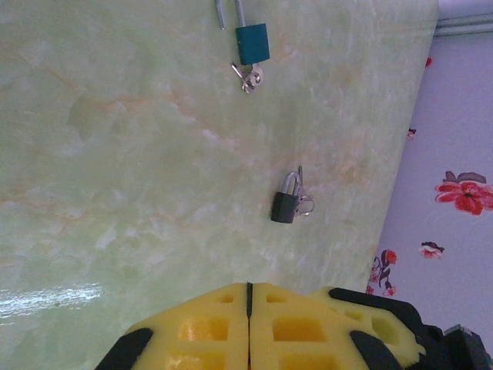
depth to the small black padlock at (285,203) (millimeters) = 287
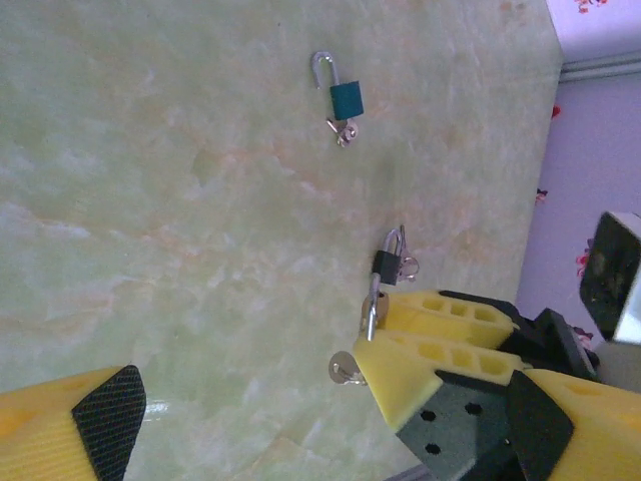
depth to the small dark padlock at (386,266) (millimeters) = 350
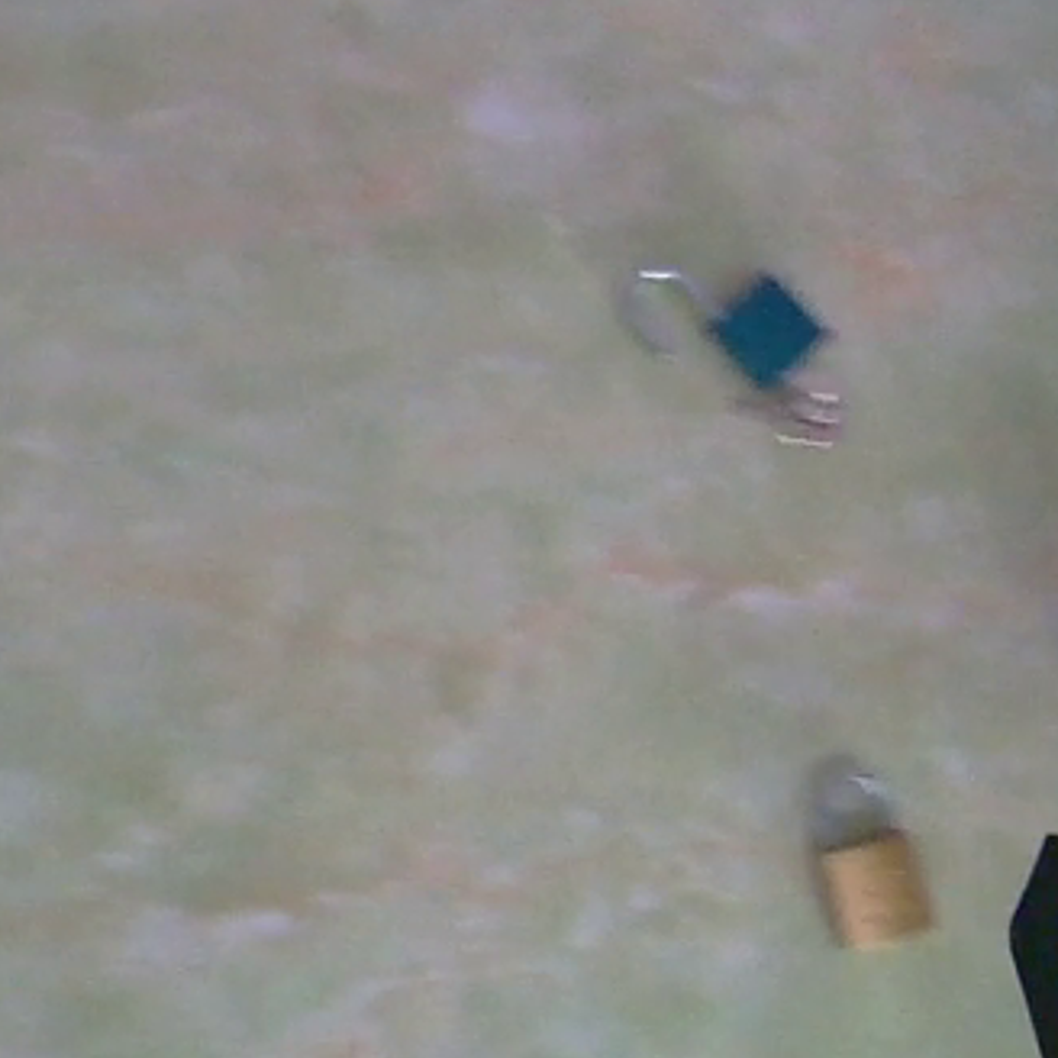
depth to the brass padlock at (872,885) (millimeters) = 323
